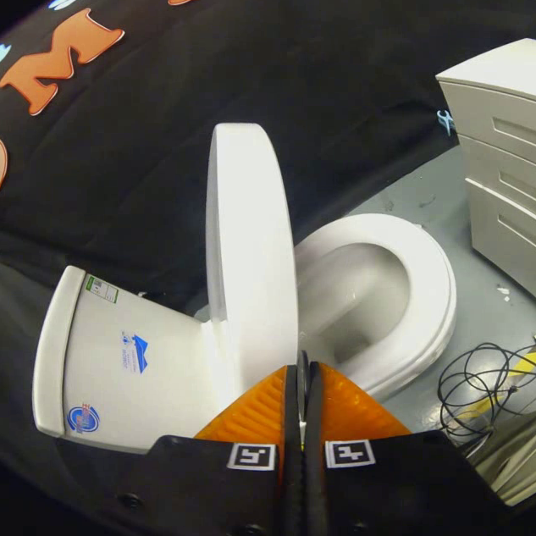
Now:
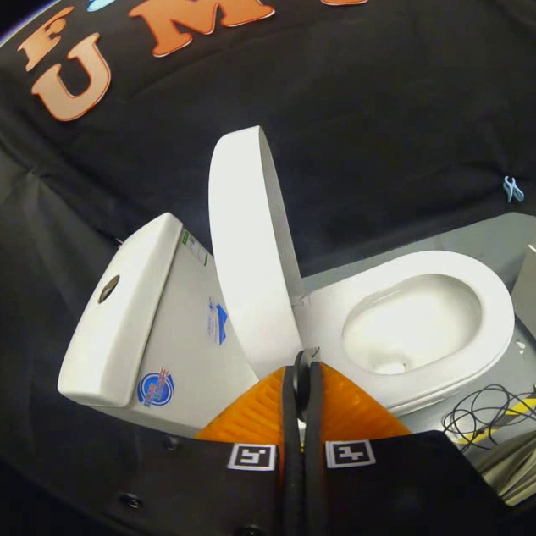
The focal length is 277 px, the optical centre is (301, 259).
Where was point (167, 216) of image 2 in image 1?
[68, 269]
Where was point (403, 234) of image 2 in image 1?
[346, 201]
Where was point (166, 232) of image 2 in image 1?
[66, 285]
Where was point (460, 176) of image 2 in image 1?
[384, 125]
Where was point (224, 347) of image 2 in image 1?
[146, 374]
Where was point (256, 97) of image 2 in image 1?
[139, 117]
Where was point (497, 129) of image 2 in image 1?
[408, 66]
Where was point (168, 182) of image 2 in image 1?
[95, 224]
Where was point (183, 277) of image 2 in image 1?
[90, 320]
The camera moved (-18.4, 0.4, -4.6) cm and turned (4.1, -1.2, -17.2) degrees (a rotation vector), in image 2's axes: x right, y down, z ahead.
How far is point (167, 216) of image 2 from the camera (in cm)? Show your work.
In image 1: (68, 269)
Lens distortion: too large to triangulate
Depth ≈ 45.4 cm
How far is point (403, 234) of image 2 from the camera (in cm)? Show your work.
In image 1: (346, 201)
Lens distortion: too large to triangulate
Depth ≈ 117.8 cm
